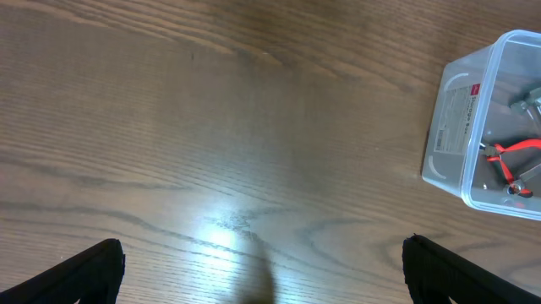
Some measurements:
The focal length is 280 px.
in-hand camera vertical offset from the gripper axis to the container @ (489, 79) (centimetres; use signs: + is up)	2
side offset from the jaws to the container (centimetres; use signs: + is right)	22
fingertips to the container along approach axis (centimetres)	21
